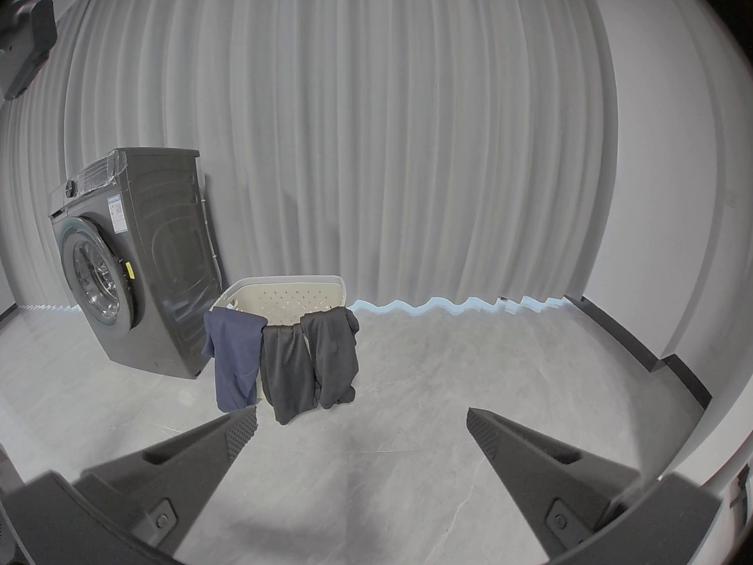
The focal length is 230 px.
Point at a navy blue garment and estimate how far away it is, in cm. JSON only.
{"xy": [235, 333], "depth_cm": 52.4}
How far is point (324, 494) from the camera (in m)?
0.458
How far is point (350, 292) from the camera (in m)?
1.178
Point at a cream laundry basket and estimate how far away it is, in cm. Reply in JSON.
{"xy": [281, 300], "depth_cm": 79.5}
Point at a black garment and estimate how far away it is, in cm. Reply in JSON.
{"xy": [287, 372], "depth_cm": 56.0}
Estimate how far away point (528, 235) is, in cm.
103.7
